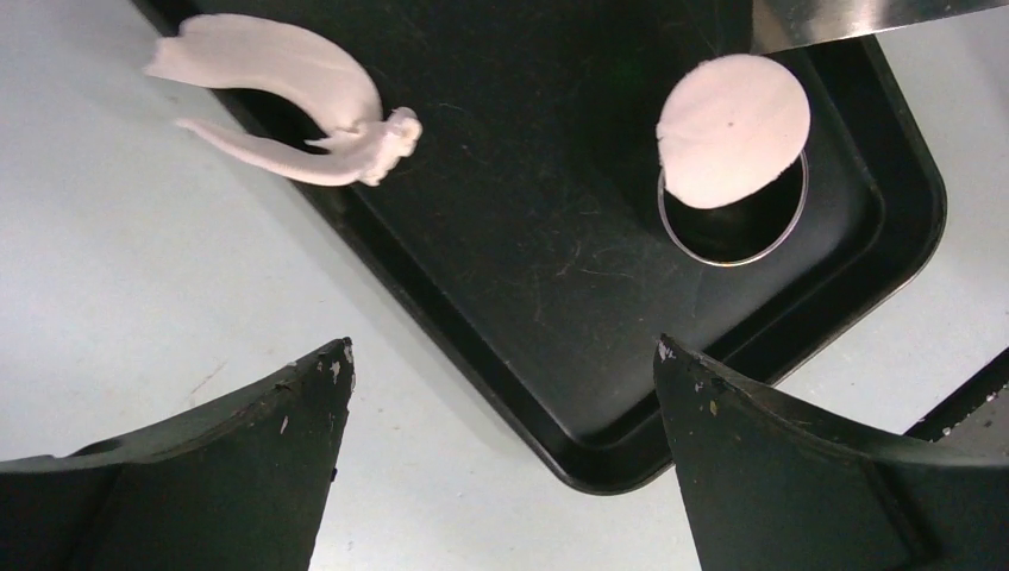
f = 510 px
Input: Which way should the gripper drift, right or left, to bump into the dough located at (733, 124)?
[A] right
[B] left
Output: A
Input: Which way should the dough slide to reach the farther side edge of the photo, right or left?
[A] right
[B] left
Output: B
